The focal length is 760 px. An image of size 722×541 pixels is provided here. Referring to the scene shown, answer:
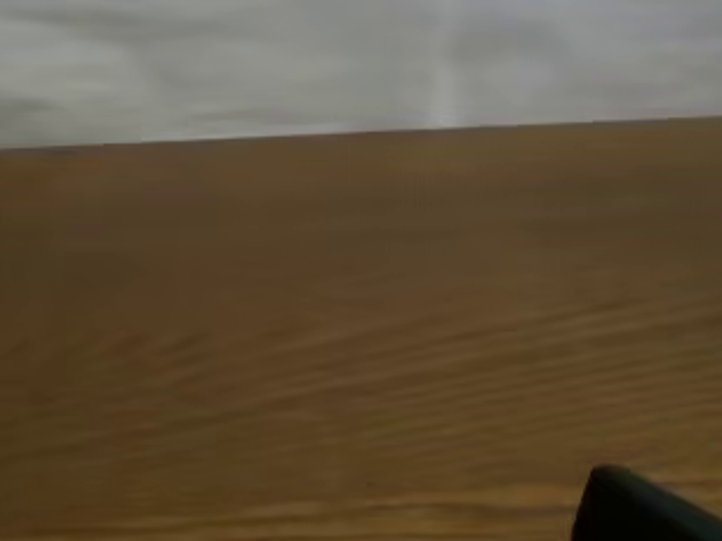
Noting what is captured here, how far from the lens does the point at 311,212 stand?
53.4 cm

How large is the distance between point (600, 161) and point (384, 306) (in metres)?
0.289

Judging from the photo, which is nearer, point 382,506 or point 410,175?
point 382,506

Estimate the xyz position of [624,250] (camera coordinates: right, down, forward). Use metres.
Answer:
(0.162, -0.014, 0.526)

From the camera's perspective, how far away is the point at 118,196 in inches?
20.88

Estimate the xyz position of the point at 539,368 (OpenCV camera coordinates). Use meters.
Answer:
(0.086, 0.048, 0.412)

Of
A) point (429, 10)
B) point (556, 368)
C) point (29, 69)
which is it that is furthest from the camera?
point (429, 10)

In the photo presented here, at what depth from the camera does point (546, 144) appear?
26.49 inches

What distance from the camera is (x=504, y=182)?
60.1 cm

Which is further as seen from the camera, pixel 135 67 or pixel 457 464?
pixel 135 67

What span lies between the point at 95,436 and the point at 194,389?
0.054 metres

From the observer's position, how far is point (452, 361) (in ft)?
1.345

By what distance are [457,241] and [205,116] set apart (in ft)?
0.788

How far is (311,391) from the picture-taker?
0.377m

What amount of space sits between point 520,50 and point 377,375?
381 millimetres

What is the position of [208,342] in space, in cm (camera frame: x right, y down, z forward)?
(-8.1, 3.8, 40.0)

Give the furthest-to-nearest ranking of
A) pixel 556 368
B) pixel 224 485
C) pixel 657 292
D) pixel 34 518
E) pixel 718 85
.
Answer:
pixel 718 85 > pixel 657 292 > pixel 556 368 > pixel 224 485 > pixel 34 518

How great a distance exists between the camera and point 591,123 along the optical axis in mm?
719

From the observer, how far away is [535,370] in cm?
41.2

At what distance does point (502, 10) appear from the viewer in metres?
0.644

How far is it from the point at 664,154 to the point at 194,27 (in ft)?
1.281

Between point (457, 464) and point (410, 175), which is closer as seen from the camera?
point (457, 464)

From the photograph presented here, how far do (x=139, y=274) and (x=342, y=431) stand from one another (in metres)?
0.169
